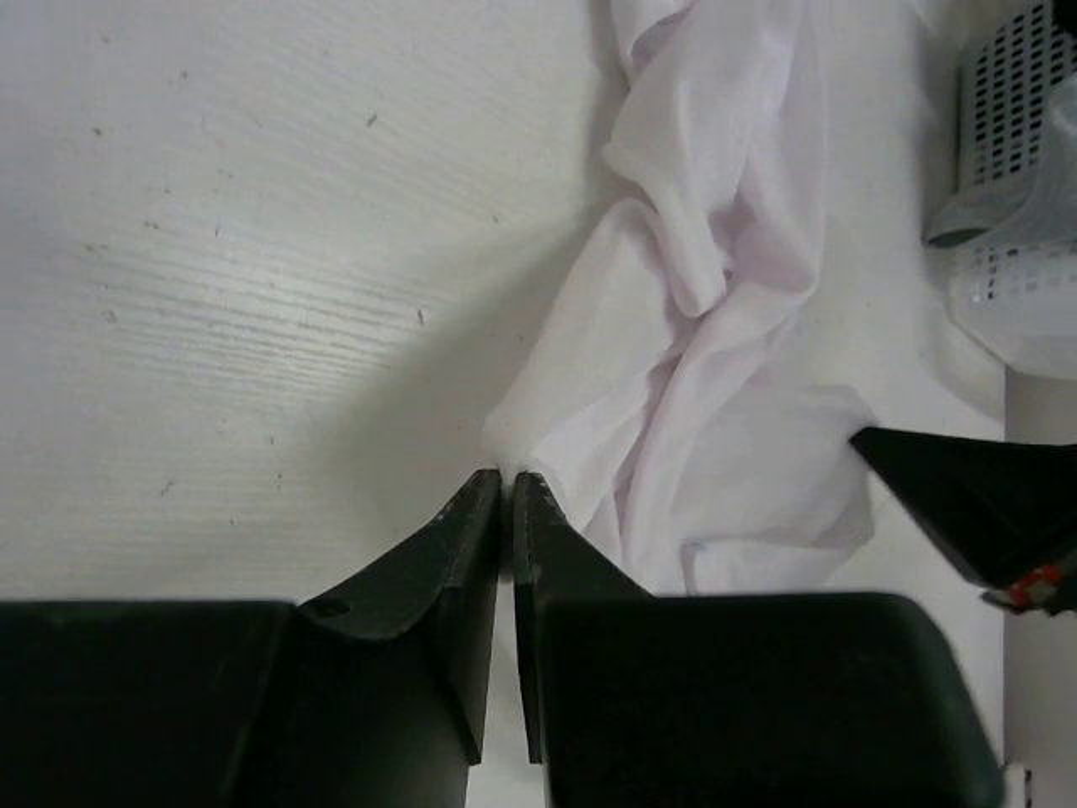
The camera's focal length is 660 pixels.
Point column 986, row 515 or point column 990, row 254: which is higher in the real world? point column 986, row 515
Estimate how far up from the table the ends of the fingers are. about 7.2 cm
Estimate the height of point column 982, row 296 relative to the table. about 2.7 cm
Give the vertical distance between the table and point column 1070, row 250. about 8.8 cm
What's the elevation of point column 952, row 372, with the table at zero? about 0.0 cm
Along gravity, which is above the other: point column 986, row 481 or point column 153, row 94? point column 986, row 481
